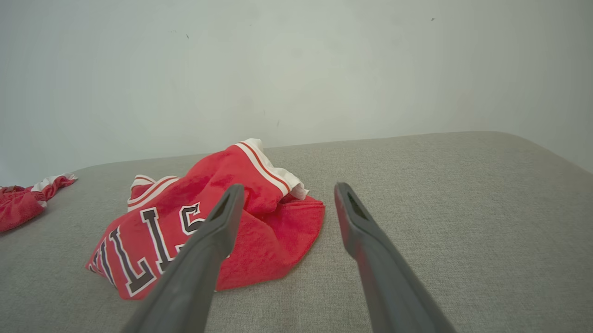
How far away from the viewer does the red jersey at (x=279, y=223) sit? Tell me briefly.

9.0 in from the camera.

